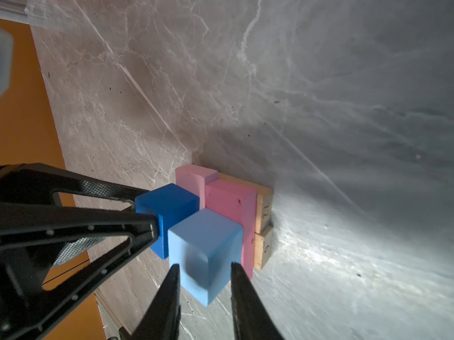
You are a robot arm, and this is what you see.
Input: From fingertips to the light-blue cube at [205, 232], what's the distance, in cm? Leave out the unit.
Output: 1.8
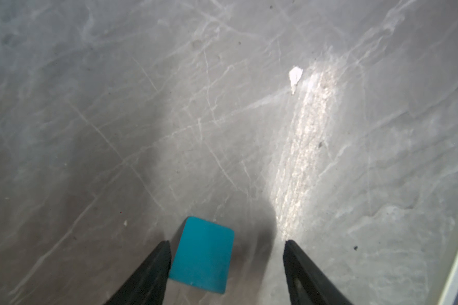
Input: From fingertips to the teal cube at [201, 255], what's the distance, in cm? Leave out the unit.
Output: 1.3
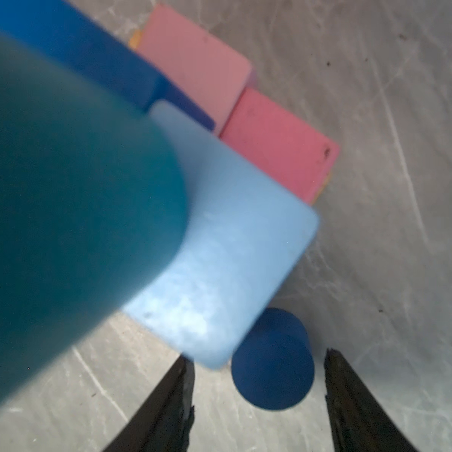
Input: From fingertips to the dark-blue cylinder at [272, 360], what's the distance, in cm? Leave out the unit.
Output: 0.8
